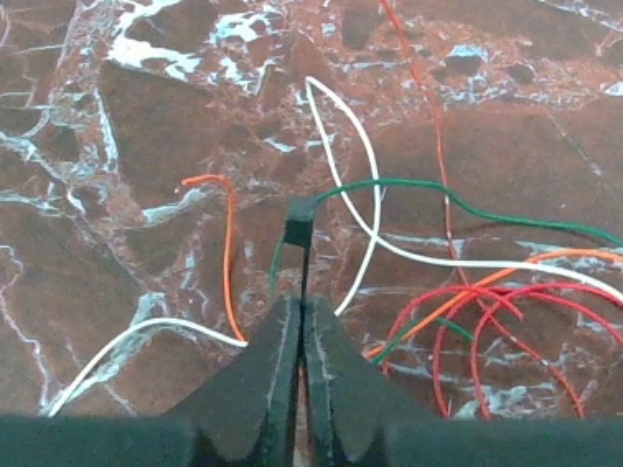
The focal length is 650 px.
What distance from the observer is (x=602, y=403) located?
9.11 inches

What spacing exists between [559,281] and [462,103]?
0.094 m

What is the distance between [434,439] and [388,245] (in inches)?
9.24

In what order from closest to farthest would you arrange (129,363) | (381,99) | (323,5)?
(129,363)
(381,99)
(323,5)

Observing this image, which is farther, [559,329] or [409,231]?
[409,231]

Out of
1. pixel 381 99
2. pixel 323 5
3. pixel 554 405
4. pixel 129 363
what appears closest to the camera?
pixel 554 405

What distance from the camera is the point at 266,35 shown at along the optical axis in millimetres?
327

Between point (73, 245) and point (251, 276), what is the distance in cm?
8.3

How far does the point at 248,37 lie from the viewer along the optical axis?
32.8cm

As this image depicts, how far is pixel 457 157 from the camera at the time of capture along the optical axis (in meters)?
0.284

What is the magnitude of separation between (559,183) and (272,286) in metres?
0.128

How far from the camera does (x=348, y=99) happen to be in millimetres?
304

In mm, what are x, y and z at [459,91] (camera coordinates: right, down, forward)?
(68, -66, 300)

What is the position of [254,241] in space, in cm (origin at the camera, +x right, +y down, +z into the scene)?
(-2.4, 0.3, 27.4)

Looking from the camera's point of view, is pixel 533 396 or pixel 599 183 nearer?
pixel 533 396

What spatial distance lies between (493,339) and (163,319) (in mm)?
130

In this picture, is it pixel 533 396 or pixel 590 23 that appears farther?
pixel 590 23

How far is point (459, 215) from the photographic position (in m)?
0.271

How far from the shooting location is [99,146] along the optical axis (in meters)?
0.306

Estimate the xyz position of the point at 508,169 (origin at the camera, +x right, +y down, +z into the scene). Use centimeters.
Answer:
(8.5, -2.8, 27.9)

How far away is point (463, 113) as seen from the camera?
0.964 feet

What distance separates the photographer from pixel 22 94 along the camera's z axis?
1.070ft
